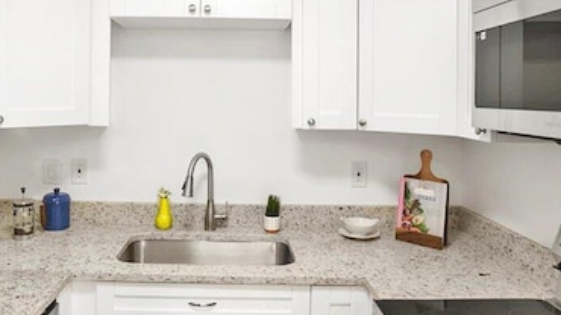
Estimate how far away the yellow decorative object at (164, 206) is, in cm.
208.6
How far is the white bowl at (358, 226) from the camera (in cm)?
195.1
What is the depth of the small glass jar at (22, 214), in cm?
197.0
